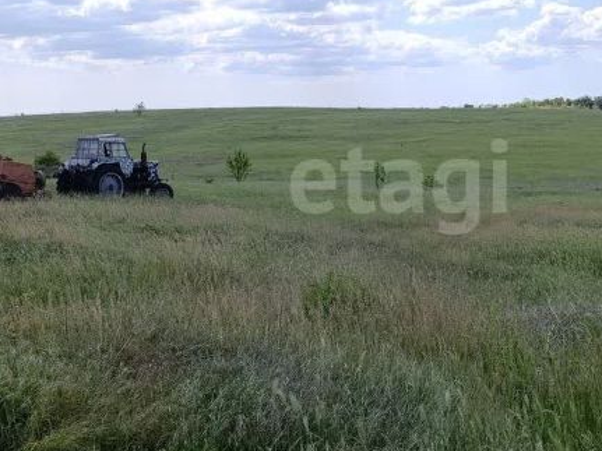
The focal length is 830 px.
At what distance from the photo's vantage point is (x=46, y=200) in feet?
77.0

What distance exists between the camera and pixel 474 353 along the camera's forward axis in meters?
7.05

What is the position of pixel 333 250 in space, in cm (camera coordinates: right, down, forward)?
(60, 45, 1505)

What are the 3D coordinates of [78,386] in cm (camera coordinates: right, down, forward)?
(-141, 103, 558)

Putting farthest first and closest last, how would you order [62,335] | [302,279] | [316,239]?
1. [316,239]
2. [302,279]
3. [62,335]

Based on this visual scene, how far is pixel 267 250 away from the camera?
14.2m

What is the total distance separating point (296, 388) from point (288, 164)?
154ft

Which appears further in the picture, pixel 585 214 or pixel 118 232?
pixel 585 214

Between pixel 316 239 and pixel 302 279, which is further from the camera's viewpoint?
pixel 316 239

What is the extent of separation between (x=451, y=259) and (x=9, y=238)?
7317mm

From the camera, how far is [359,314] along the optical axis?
8519 millimetres

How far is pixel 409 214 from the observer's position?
24081mm

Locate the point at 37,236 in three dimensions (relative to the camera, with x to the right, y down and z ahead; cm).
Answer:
(-419, 16, 1390)

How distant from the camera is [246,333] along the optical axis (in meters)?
7.05

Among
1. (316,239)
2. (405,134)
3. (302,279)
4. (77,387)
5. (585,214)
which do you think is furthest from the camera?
(405,134)

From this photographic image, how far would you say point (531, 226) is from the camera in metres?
19.9

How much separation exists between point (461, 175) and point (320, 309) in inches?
1418

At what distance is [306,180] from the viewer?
42556 mm

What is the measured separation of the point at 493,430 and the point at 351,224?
16518mm

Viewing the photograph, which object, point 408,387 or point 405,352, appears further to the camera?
point 405,352

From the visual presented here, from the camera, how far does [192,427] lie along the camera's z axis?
17.0ft

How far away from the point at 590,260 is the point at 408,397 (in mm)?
9114

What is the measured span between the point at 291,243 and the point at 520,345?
9.02m
